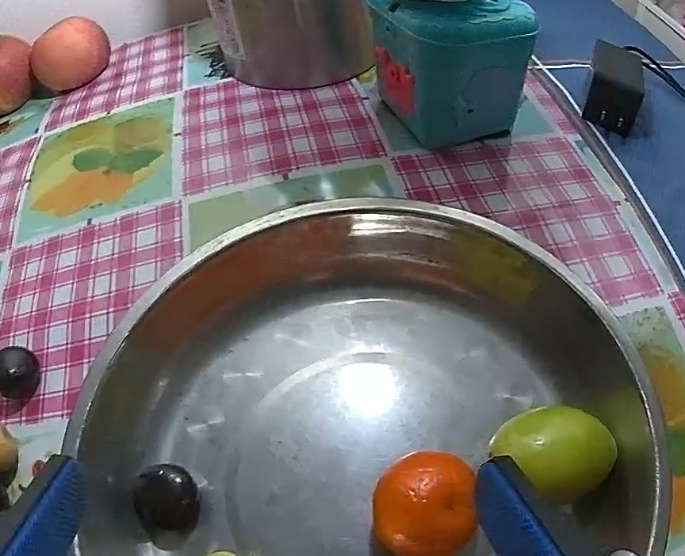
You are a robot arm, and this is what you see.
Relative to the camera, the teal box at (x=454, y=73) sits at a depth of 23 centimeters.
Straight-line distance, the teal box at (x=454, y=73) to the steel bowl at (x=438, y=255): 10 centimeters.
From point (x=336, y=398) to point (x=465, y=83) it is 18 centimeters.
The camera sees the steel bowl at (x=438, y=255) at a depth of 22 centimeters.
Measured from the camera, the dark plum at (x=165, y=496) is 16 centimeters away.
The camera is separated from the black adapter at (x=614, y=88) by 27 centimeters.
